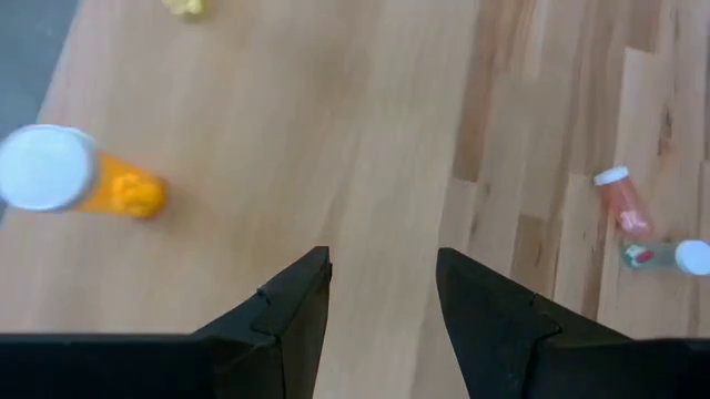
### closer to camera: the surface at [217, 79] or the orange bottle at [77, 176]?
orange bottle at [77, 176]

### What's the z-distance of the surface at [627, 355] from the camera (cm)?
4.3

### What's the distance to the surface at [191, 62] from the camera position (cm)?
16.9

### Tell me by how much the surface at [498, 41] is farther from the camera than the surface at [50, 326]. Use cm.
19.8

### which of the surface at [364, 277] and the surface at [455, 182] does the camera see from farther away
surface at [455, 182]

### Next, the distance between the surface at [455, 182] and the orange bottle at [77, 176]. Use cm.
28.1

